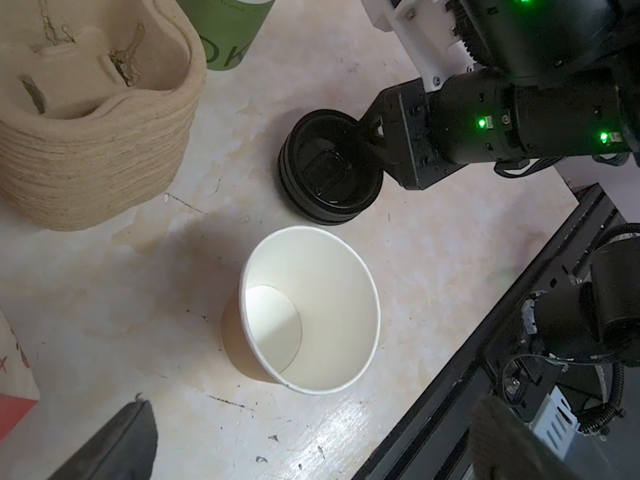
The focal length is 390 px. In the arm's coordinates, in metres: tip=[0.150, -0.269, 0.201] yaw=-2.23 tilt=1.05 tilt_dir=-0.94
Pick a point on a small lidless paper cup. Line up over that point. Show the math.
Small lidless paper cup: at (309, 308)
Where the gripper would land: (176, 437)
Offset right in the picture ≈ 0.081 m
Offset up in the picture ≈ 0.078 m
Picture right, in the arm's axes = (cos(yaw), sin(yaw)) = (cos(-2.23), sin(-2.23)) = (-0.612, -0.790)
Picture up, in the arm's axes = (-sin(yaw), cos(yaw)) = (0.790, -0.612)
Move = offset right · picture right + offset up · picture up = 0.081 · (-0.612, -0.790) + 0.078 · (0.790, -0.612) = (0.012, -0.112) m
Goal = tip + move = (0.150, -0.269) + (0.012, -0.112) = (0.162, -0.381) m
Distance to move = √(0.012² + (-0.112)²) = 0.113 m
Already lined up (within 0.02 m)? 0.113 ≥ 0.02, so no
